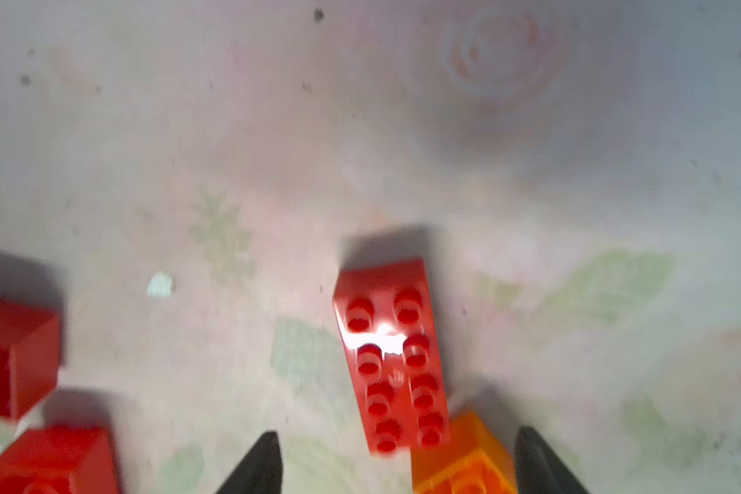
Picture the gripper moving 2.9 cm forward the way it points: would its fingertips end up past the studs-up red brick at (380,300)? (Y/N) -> N
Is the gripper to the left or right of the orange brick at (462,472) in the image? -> left
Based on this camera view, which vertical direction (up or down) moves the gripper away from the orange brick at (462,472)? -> up
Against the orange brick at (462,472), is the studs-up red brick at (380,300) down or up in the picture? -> up
